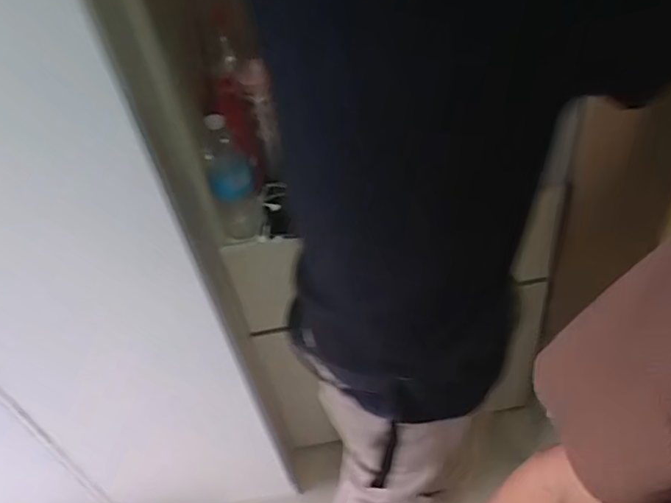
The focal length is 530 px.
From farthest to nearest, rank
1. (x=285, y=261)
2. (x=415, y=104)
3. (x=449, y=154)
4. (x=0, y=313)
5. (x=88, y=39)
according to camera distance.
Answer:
(x=285, y=261) → (x=0, y=313) → (x=88, y=39) → (x=449, y=154) → (x=415, y=104)

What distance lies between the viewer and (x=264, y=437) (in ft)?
3.712

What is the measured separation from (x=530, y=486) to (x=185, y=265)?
0.599 m

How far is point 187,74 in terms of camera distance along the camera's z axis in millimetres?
1085

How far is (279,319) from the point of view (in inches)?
45.04

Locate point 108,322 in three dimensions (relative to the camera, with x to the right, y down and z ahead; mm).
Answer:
(-400, 125, 940)

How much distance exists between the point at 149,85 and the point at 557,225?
74.7 centimetres

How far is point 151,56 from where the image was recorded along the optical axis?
30.14 inches

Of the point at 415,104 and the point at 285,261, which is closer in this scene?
the point at 415,104

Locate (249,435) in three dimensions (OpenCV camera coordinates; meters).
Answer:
(-0.182, 0.390, 1.129)

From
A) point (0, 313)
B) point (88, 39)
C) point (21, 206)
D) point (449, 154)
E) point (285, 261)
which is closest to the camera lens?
point (449, 154)

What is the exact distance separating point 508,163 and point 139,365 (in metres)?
0.821

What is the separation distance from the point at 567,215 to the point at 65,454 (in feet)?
3.690

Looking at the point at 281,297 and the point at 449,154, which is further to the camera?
the point at 281,297

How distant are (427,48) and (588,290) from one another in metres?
1.084

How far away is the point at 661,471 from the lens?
0.301m

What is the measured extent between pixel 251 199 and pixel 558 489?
75.8 centimetres

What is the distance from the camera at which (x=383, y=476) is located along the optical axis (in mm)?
701

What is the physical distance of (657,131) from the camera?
2.537ft

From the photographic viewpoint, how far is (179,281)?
34.35 inches

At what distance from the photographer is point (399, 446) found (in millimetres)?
661

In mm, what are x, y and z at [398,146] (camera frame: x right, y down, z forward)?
(52, -86, 440)

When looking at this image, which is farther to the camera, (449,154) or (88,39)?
(88,39)
